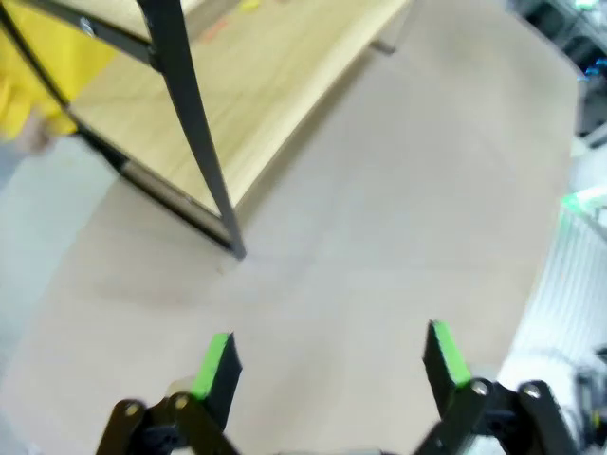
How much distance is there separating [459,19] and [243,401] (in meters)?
0.780

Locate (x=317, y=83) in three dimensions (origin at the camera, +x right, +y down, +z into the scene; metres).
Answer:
(0.012, -0.134, 0.291)

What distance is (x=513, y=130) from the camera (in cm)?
51.1

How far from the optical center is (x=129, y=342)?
14.41 inches

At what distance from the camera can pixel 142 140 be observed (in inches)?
10.24

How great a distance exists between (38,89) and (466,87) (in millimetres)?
716

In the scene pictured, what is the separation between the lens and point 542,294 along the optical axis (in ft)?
1.966

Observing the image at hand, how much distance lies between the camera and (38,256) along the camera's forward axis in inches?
42.39

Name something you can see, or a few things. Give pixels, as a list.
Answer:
- shelf leg (194, 124)

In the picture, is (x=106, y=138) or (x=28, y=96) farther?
(x=28, y=96)

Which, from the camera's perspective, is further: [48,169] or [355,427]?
[48,169]

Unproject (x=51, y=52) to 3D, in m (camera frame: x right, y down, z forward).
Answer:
(-0.372, -0.266, 0.357)

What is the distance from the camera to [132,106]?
0.268 m

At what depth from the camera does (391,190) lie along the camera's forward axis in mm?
454

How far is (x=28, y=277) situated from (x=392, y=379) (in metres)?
1.380

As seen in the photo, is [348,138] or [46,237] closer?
[348,138]

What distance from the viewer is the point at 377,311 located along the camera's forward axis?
41.3 centimetres

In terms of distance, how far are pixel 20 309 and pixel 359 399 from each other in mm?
1382
